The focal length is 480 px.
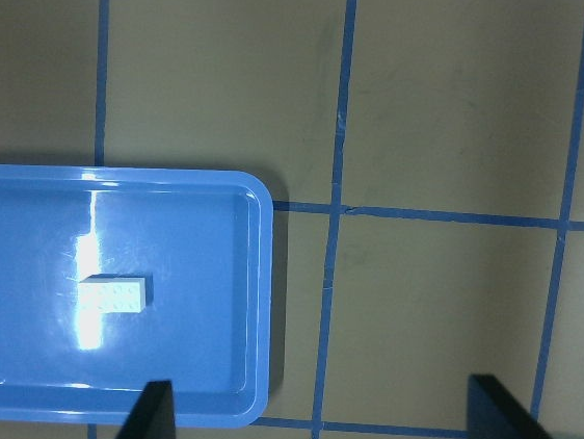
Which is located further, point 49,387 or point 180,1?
point 49,387

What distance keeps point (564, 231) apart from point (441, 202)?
134mm

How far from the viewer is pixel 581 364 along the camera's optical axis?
53.0 centimetres

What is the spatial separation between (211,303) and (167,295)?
4.7 cm

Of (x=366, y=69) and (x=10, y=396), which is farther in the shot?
(x=10, y=396)

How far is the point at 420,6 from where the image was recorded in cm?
47.2

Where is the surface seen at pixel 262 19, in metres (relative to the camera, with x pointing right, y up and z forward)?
(-0.029, 0.197, 0.472)

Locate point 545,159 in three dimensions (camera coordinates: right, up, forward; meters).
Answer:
(0.258, 0.061, 0.497)

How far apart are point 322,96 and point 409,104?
3.46 inches

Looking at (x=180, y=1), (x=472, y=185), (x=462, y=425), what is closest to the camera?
(x=180, y=1)

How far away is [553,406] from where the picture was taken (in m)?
0.537

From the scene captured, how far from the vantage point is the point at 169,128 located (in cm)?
48.7

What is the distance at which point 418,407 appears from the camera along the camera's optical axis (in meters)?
0.534

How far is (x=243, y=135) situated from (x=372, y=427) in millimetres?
346

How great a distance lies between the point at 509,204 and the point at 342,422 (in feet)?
0.967

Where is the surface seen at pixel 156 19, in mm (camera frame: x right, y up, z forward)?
(-134, 197, 471)

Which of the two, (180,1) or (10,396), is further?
(10,396)

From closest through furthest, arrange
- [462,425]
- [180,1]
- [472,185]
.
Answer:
[180,1] < [472,185] < [462,425]

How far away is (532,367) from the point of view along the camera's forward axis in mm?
530

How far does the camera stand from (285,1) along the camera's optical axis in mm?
470

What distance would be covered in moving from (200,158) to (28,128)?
17.7cm

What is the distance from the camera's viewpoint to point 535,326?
1.716 ft

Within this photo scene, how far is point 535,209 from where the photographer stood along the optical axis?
504 millimetres
